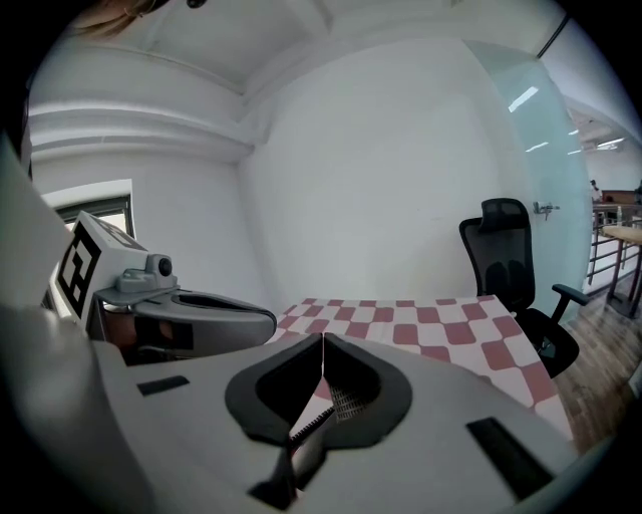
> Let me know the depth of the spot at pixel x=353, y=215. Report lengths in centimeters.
About 103.1 centimeters.
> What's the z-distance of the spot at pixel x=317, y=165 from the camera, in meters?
About 1.032 meters from the camera.
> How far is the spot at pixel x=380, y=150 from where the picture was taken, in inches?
About 32.8 inches from the camera.
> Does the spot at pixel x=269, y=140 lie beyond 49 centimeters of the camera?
Yes
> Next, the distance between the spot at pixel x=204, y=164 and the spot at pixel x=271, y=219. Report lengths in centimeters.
Looks like 86.2 centimeters.
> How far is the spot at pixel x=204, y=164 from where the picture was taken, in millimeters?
It's about 1068 millimeters away.
